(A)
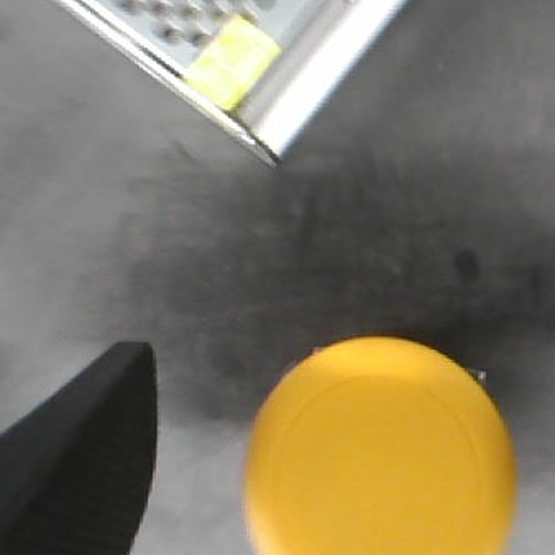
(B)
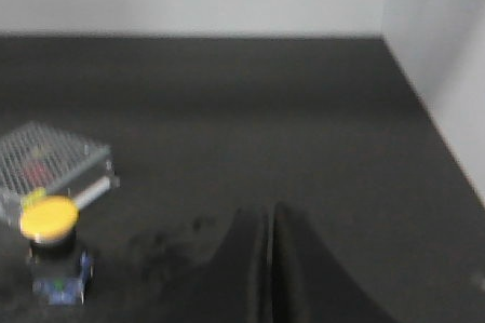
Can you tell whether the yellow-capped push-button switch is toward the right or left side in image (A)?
right

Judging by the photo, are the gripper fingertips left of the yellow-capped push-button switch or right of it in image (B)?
right

